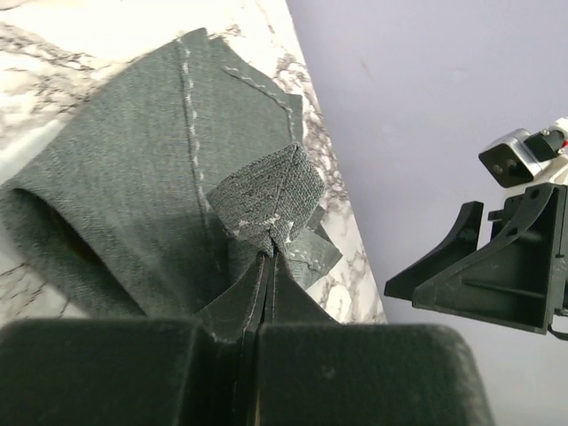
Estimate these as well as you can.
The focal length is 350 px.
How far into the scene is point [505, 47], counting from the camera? Seen from the camera, point [505, 47] lies at a depth of 0.452 m.
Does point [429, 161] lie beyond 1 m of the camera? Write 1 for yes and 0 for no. 0
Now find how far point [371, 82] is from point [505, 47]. The real-world distance between point [505, 47] and point [371, 82] is approximately 0.177 m.
